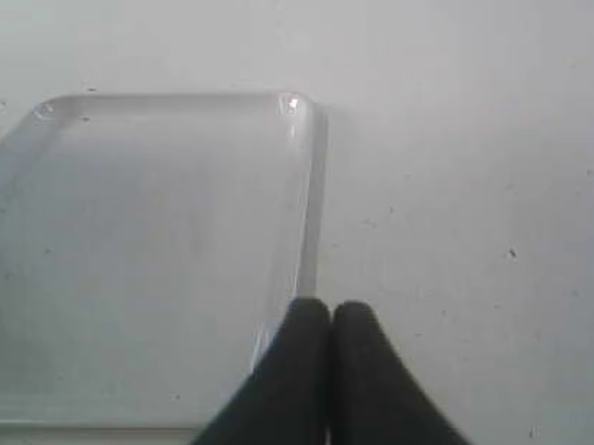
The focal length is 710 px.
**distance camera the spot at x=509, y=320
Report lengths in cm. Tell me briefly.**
The spot at x=509, y=320 sits 32.6 cm from the camera.

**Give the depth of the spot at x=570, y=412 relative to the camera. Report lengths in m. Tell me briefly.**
Measured from the camera, the spot at x=570, y=412 is 0.285 m away.

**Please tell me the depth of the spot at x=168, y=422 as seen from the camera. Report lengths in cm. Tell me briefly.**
The depth of the spot at x=168, y=422 is 29.9 cm.

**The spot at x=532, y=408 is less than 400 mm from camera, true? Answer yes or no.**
yes

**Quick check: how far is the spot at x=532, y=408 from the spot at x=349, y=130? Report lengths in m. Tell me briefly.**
distance from the spot at x=532, y=408 to the spot at x=349, y=130 is roughly 0.230 m

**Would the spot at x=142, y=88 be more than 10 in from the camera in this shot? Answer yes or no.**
yes

